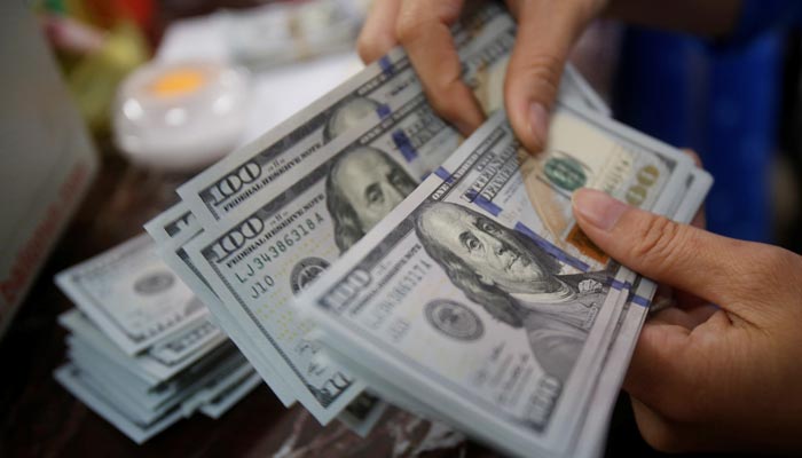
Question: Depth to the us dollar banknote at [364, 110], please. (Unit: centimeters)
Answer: 28.1 cm

